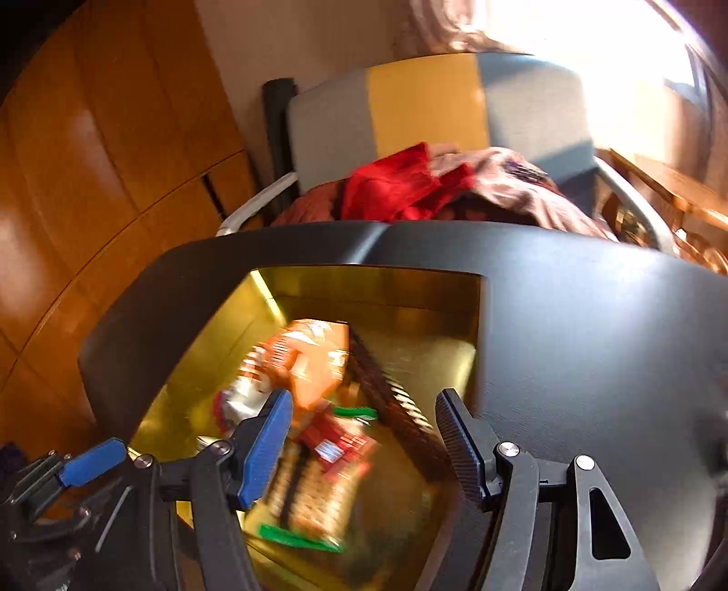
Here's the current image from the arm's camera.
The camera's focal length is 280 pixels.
(1) Range to the red wrapper at [336, 436]?
Solution: approx. 16.3 centimetres
(2) Farther one, the cracker pack at [314, 495] or the dark ridged bar at [396, 409]?
Solution: the dark ridged bar
(3) Distance, the chair at [422, 108] to the red wrapper at [336, 436]?
Solution: approx. 93.6 centimetres
(4) Out of the point at [309, 167] and the point at [301, 215], which is closer in?
Solution: the point at [301, 215]
(5) Of the chair at [422, 108] and the point at [178, 473], which lies nearer to the camera?
Solution: the point at [178, 473]
(6) how far away is the point at [192, 346] from the camera in this shot
Solution: approx. 25.6 centimetres
(7) Please determine how far apart the cracker pack at [314, 495] and the dark ridged bar at [396, 409] are.
Solution: approx. 8.3 centimetres
